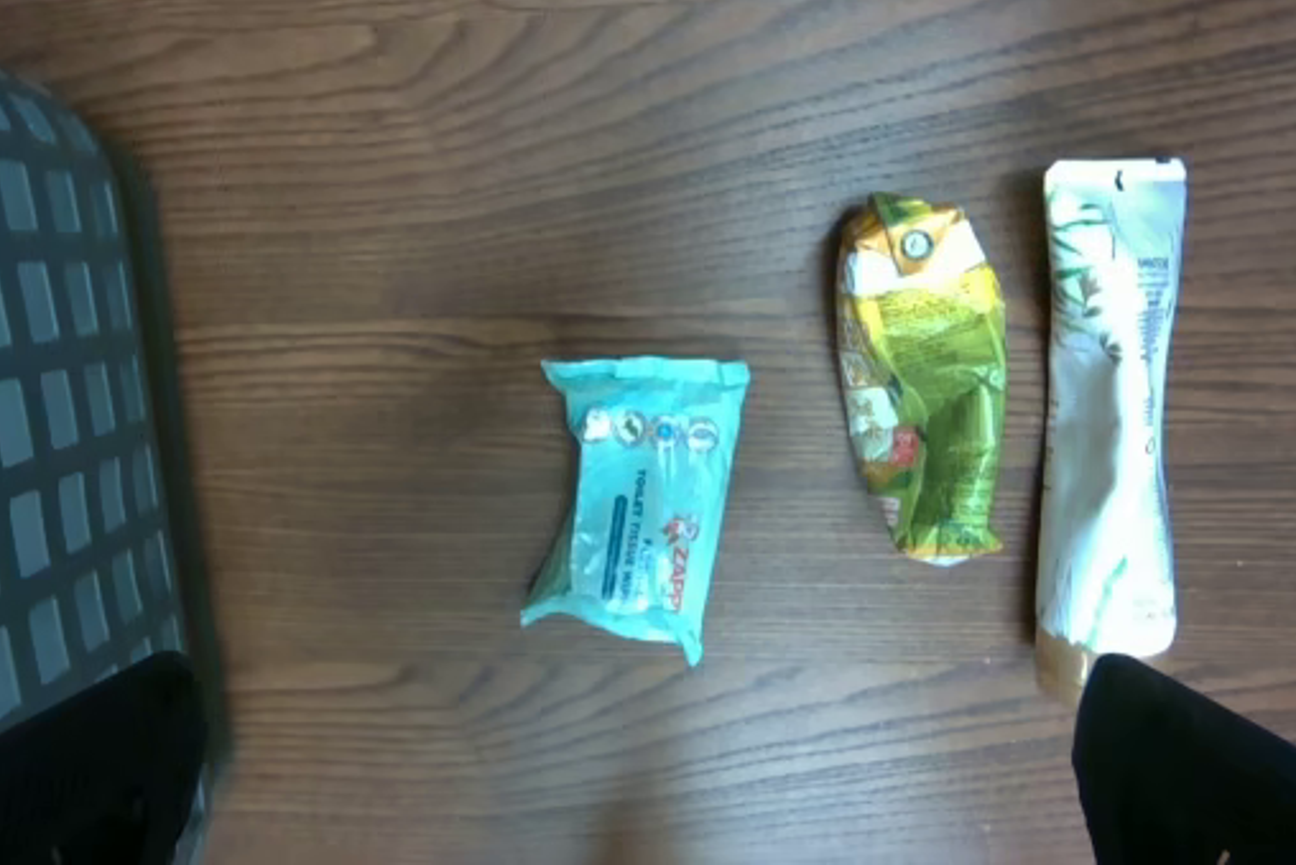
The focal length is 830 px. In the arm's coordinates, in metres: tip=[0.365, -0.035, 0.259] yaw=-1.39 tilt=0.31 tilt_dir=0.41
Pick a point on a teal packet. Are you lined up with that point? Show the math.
Teal packet: at (654, 406)
Spot straight below the gripper: (665, 399)
Offset right in the picture ~ -0.005 m
Offset up in the picture ~ -0.003 m
Picture right, in the arm's axes = (cos(yaw), sin(yaw)) = (cos(-1.39), sin(-1.39)) = (0.180, -0.984)
Picture up, in the arm's axes = (-sin(yaw), cos(yaw)) = (0.984, 0.180)
Move = offset right * picture right + offset up * picture up = -0.005 * (0.180, -0.984) + (-0.003) * (0.984, 0.180) = (-0.004, 0.004) m
Goal = tip + move = (0.365, -0.035) + (-0.004, 0.004) = (0.361, -0.031) m
Length of the move = sqrt((-0.004)**2 + 0.004**2) = 0.006 m
Lined up (within 0.02 m)? 0.006 < 0.02, so yes
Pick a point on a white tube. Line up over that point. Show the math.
White tube: at (1108, 608)
Spot straight below the gripper: (665, 399)
Offset right in the picture ~ 0.169 m
Offset up in the picture ~ -0.072 m
Picture right, in the arm's axes = (cos(yaw), sin(yaw)) = (cos(-1.39), sin(-1.39)) = (0.180, -0.984)
Picture up, in the arm's axes = (-sin(yaw), cos(yaw)) = (0.984, 0.180)
Move = offset right * picture right + offset up * picture up = 0.169 * (0.180, -0.984) + (-0.072) * (0.984, 0.180) = (-0.040, -0.179) m
Goal = tip + move = (0.365, -0.035) + (-0.040, -0.179) = (0.325, -0.214) m
Length of the move = sqrt((-0.040)**2 + (-0.179)**2) = 0.183 m
Lined up before the move (within 0.02 m)? 0.183 >= 0.02, so no
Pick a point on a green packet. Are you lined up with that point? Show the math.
Green packet: at (919, 294)
Spot straight below the gripper: (665, 399)
Offset right in the picture ~ 0.089 m
Offset up in the picture ~ 0.045 m
Picture right, in the arm's axes = (cos(yaw), sin(yaw)) = (cos(-1.39), sin(-1.39)) = (0.180, -0.984)
Picture up, in the arm's axes = (-sin(yaw), cos(yaw)) = (0.984, 0.180)
Move = offset right * picture right + offset up * picture up = 0.089 * (0.180, -0.984) + 0.045 * (0.984, 0.180) = (0.060, -0.079) m
Goal = tip + move = (0.365, -0.035) + (0.060, -0.079) = (0.425, -0.114) m
Length of the move = sqrt(0.060**2 + (-0.079)**2) = 0.099 m
Lined up (within 0.02 m)? 0.099 >= 0.02, so no
